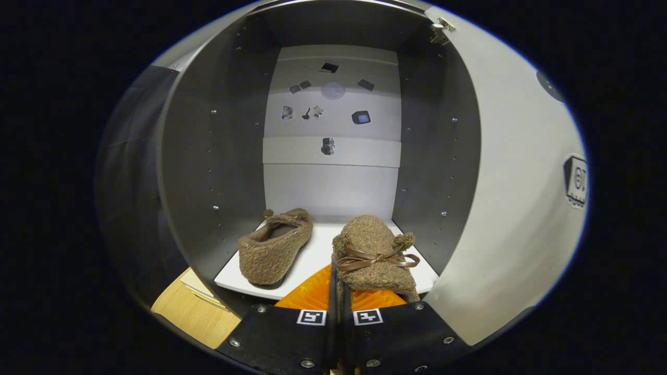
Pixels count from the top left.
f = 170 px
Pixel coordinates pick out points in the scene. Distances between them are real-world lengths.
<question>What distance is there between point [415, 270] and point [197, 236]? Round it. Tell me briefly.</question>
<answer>~0.32 metres</answer>
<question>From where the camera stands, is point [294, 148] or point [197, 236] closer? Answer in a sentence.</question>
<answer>The nearer one is point [197, 236].</answer>
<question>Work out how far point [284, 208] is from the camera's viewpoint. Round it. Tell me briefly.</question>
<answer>0.42 metres or so.</answer>
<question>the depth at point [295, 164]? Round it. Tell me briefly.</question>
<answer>Roughly 0.39 metres from the viewpoint.</answer>
